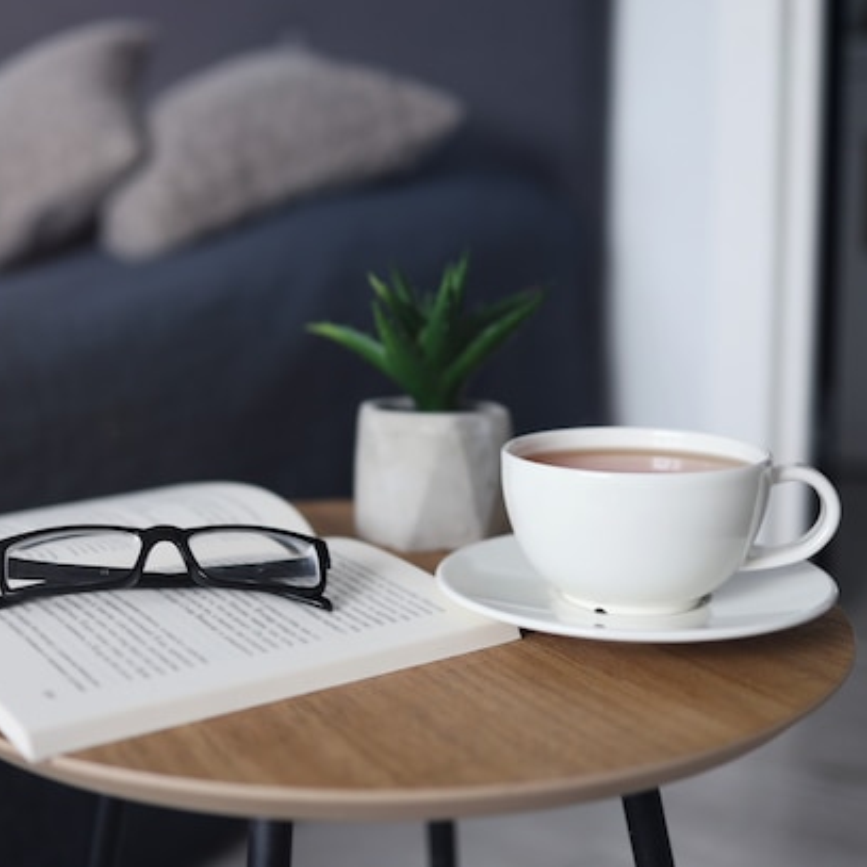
the grey concrete planter pot-the white saucer closer to camera = the white saucer
the grey concrete planter pot width estimate = 7.6 centimeters
est. length of the white saucer = 16.2 centimeters
